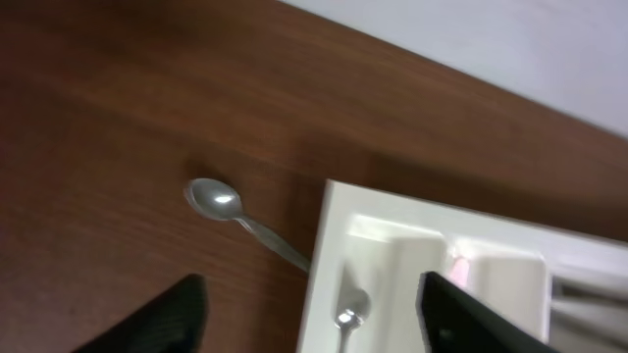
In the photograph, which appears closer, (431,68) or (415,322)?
(415,322)

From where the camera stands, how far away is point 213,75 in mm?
276

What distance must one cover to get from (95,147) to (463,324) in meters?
0.282

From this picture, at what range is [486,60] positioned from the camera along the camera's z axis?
293 mm

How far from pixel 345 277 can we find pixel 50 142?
0.258 m

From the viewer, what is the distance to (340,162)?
0.279m

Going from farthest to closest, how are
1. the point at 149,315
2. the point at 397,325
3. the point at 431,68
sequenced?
the point at 431,68 > the point at 397,325 > the point at 149,315

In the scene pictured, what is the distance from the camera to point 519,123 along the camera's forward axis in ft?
1.027

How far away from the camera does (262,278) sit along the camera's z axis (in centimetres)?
25.4

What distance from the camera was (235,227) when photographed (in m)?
0.257

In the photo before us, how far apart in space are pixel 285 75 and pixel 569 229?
1.002ft

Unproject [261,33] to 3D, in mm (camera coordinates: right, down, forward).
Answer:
(-49, -131, 289)

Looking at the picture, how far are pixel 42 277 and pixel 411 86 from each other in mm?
340

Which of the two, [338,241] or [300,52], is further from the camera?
[300,52]

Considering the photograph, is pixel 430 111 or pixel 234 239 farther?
pixel 430 111

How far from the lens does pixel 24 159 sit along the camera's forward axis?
24.3cm

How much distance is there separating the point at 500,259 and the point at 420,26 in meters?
0.209

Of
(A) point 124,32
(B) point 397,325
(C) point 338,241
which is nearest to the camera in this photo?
(C) point 338,241

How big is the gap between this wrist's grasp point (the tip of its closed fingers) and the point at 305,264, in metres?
0.170

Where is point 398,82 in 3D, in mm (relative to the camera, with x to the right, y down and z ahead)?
(79, -89, 301)

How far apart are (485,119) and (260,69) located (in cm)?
21.9

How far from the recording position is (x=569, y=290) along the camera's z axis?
0.927 ft

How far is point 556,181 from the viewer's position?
30.8cm

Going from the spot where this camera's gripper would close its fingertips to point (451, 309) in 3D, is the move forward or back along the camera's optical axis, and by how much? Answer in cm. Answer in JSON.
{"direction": "back", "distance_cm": 2.2}

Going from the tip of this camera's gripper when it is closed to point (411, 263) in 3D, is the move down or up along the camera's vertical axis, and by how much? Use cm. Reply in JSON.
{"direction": "down", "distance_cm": 3.3}

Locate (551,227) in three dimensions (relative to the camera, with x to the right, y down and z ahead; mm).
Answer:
(225, 48, 299)

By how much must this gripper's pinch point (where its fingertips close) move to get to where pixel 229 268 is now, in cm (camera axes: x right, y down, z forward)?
(-6.7, 3.8, 15.6)
